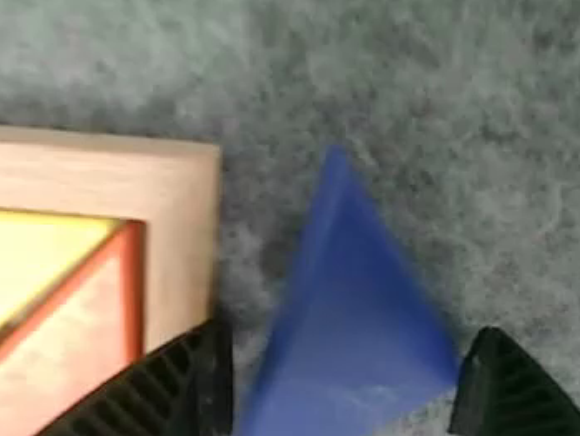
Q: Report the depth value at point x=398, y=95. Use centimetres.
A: 11.5 centimetres.
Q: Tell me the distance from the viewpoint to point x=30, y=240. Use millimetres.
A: 113 millimetres.
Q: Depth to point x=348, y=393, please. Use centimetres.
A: 12.1 centimetres.
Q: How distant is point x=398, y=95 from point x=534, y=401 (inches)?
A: 1.9 inches.
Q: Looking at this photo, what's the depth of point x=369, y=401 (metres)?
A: 0.122 metres.
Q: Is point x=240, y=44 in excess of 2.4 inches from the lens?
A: Yep.
